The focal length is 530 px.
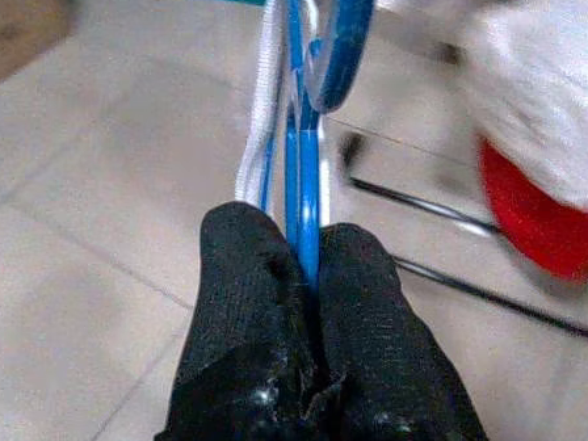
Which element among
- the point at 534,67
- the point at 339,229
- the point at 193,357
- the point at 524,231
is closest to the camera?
the point at 193,357

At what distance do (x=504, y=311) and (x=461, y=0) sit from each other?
1.783 feet

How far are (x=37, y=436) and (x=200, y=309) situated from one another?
91.0cm

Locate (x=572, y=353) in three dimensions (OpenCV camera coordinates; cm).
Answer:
(42.2, 20.1, 84.1)

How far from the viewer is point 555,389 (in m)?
0.812

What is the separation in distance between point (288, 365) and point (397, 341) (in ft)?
0.047

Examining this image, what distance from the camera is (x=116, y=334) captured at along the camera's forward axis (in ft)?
2.978

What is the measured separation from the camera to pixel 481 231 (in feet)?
3.183

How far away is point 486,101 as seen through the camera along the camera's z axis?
0.524 meters

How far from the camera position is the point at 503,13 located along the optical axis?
47.5 cm

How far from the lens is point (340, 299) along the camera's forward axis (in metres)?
0.072

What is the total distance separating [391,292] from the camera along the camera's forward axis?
0.074 meters

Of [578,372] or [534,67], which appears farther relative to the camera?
[578,372]

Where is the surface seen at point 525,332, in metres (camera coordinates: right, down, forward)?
(0.362, 0.175, 0.863)

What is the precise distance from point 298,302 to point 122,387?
2.868ft

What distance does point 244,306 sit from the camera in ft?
0.219

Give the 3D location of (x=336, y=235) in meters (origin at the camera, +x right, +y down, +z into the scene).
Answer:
(0.007, 0.002, 0.087)

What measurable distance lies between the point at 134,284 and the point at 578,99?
0.770 metres

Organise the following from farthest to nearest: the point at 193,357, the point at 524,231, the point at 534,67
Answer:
the point at 524,231, the point at 534,67, the point at 193,357

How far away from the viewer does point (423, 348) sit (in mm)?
67

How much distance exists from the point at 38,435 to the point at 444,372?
92.6cm

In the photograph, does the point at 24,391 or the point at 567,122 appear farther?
the point at 24,391

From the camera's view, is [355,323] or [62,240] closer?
[355,323]
